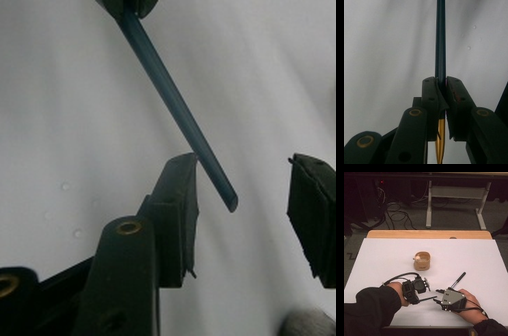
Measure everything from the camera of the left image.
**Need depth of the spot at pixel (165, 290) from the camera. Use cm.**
Maybe 13.0 cm.

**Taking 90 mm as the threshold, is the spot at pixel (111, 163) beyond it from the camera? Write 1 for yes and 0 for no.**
1

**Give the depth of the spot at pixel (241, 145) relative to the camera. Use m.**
Close to 0.180 m.

